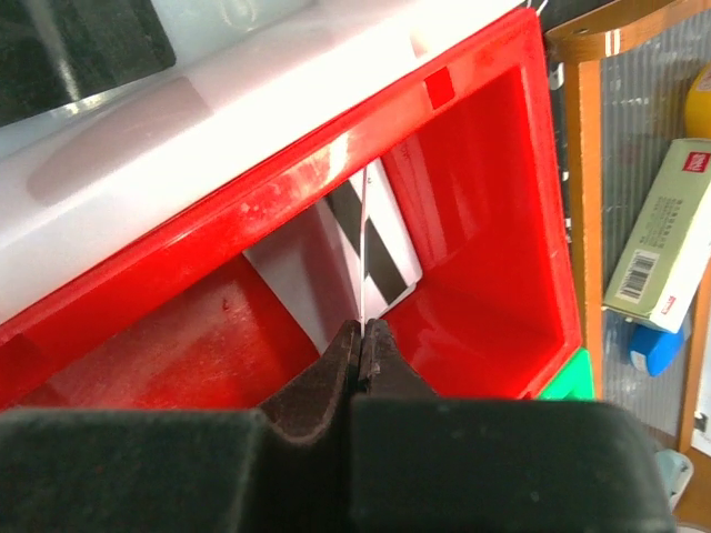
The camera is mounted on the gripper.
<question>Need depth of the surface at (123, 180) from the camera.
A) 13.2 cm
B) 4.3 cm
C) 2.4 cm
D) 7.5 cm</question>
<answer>D)</answer>
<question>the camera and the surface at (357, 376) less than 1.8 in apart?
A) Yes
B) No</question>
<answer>B)</answer>
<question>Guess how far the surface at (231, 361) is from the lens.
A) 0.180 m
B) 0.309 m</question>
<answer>A)</answer>
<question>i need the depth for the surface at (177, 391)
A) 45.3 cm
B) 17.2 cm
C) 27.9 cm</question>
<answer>B)</answer>
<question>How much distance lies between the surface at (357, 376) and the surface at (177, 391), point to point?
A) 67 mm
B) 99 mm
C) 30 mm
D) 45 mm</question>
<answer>B)</answer>
